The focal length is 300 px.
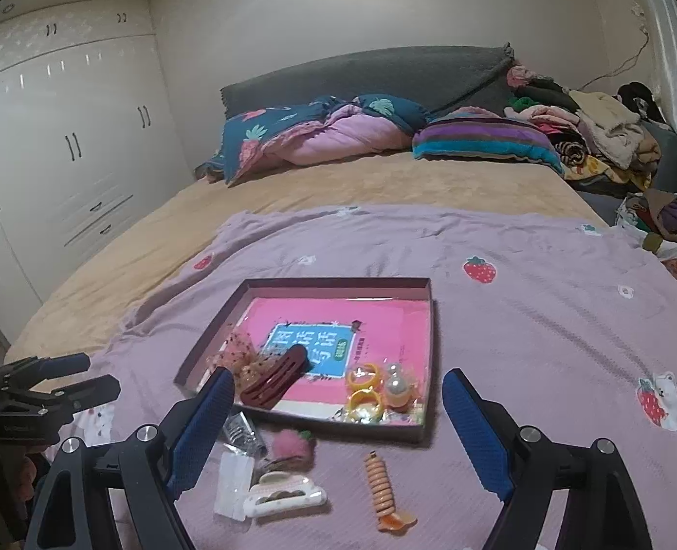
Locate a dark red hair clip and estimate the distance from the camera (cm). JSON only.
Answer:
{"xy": [274, 371], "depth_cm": 34.0}

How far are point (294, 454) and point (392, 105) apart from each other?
1.323 m

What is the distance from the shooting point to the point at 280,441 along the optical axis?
248 millimetres

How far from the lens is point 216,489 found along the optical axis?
0.231 metres

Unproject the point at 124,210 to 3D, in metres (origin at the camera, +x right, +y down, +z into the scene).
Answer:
(-1.762, -0.567, 1.966)

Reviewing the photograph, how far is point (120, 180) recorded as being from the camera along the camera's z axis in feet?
6.233

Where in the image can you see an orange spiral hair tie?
(382,484)

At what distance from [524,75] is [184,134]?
2883 millimetres

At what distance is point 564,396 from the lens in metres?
0.237

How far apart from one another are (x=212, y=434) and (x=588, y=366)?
0.389m

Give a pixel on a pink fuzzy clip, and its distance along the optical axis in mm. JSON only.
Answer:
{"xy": [291, 449], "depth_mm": 241}

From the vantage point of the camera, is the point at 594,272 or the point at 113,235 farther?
the point at 113,235

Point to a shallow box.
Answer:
[426,357]

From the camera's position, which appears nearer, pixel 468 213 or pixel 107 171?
pixel 468 213

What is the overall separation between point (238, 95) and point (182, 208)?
1334mm

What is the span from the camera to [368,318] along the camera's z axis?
1.357 ft

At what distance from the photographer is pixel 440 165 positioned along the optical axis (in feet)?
3.307

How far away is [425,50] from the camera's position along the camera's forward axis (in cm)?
153.9

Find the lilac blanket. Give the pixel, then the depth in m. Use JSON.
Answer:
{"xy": [559, 343], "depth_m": 0.295}

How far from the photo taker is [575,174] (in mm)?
1084

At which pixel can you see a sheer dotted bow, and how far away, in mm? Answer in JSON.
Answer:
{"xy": [239, 356], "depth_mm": 353}

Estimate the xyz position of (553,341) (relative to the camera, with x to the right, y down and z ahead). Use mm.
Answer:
(272, 80, 300)

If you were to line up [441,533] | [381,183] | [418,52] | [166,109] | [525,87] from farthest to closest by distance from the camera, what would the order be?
[166,109] > [418,52] > [525,87] > [381,183] > [441,533]
